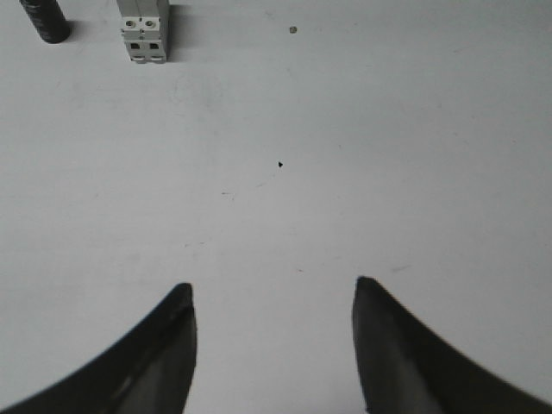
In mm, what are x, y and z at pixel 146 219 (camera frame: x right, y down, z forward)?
(-106, 19, 354)

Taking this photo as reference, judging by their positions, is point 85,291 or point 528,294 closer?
point 85,291

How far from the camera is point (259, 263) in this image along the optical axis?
34.4 centimetres

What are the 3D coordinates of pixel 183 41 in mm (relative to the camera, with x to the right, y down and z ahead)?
(-92, -160, 439)

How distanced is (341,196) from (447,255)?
100mm

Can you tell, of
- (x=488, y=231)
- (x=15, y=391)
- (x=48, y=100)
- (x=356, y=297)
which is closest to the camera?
(x=356, y=297)

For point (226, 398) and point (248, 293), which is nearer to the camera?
point (226, 398)

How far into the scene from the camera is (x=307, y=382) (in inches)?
12.11

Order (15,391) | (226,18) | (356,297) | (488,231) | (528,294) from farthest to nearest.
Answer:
1. (226,18)
2. (488,231)
3. (528,294)
4. (15,391)
5. (356,297)

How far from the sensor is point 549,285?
35.3 centimetres

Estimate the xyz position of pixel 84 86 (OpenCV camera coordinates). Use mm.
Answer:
(-180, -105, 407)

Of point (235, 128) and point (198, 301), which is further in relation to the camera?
point (235, 128)

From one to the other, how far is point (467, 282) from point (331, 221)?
11.9 centimetres

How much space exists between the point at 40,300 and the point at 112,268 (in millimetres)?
54

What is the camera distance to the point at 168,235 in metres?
0.35

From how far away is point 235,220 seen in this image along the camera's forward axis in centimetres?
35.9

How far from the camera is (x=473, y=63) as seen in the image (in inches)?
17.96

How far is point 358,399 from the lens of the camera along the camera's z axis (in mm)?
305

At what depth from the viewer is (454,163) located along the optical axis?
39.9cm

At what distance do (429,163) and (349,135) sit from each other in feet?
0.25

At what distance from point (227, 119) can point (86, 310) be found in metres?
0.20

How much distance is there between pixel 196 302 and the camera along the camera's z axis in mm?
327

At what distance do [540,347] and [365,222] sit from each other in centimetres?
16.1
